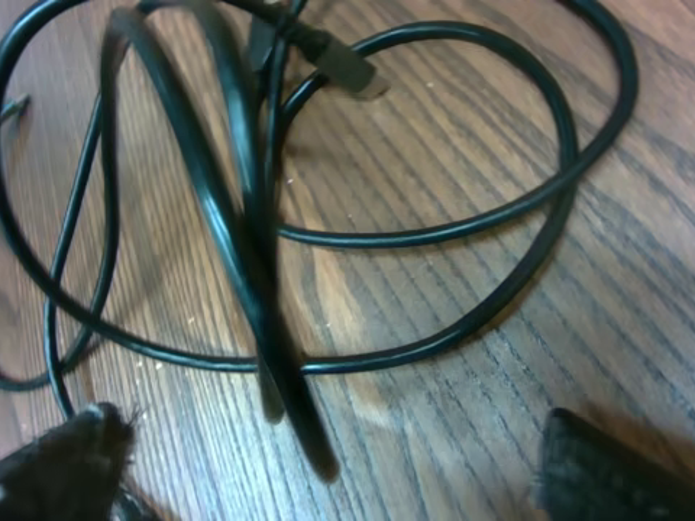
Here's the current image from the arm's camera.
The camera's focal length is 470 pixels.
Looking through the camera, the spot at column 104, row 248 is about 20.2 centimetres away.
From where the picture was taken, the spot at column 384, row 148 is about 15.9 centimetres away.
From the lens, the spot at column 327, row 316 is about 15.5 centimetres away.
